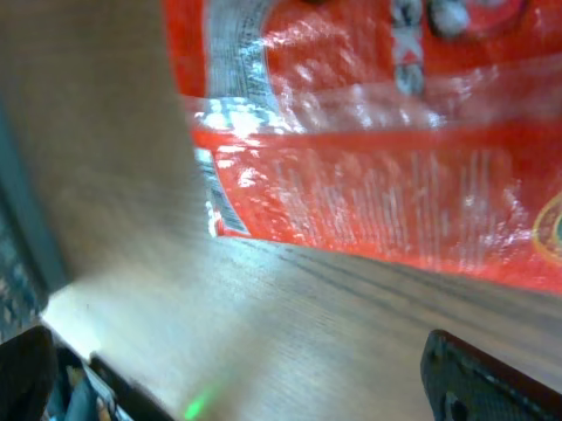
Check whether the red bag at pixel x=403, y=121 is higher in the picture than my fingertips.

yes

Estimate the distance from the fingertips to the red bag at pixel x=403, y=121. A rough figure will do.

7 centimeters

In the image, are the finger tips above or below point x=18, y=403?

above

